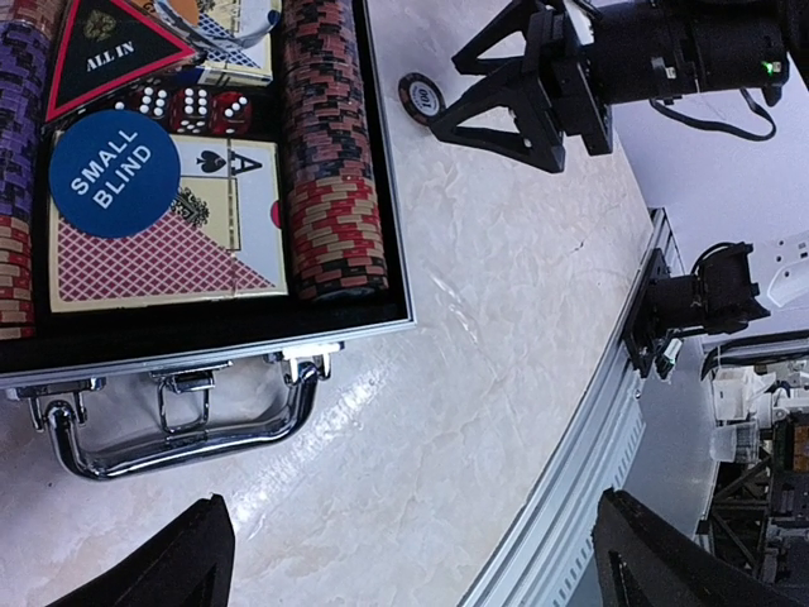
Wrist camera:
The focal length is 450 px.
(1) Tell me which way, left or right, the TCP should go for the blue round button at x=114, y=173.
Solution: Left
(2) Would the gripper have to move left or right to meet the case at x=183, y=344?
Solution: Left
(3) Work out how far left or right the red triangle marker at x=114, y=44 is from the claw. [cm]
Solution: Left 10.5 cm
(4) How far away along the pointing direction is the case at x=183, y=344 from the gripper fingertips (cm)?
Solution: Approximately 5.4 cm
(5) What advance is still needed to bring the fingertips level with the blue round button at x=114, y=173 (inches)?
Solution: Approximately 2.8 in
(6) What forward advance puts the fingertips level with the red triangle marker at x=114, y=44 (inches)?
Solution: Approximately 3.3 in
